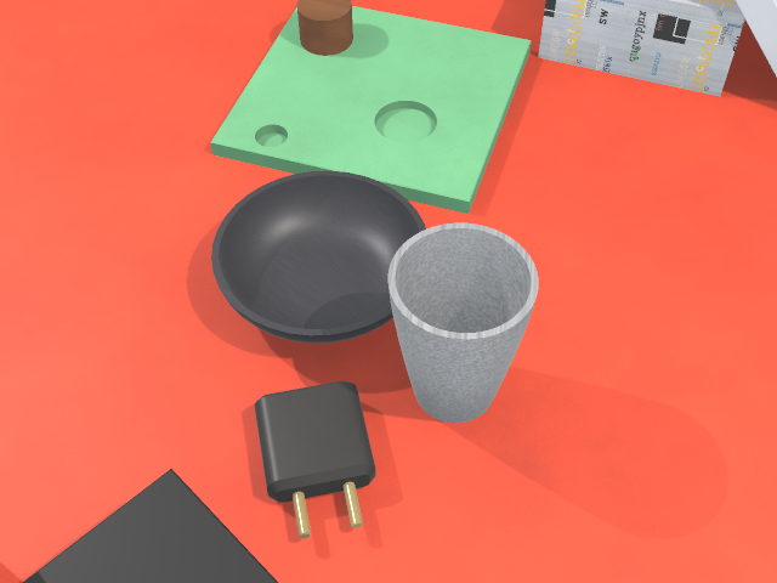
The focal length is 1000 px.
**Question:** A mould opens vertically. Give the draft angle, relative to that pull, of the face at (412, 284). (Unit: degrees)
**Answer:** 7°

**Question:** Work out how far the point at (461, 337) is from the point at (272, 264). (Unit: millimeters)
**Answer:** 134 mm

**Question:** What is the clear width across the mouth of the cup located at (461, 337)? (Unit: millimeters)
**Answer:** 48 mm

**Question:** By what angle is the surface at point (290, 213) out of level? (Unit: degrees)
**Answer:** 47°

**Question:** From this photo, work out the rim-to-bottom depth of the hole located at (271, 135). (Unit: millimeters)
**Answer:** 6 mm

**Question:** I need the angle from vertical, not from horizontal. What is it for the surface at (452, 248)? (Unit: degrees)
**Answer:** 6°

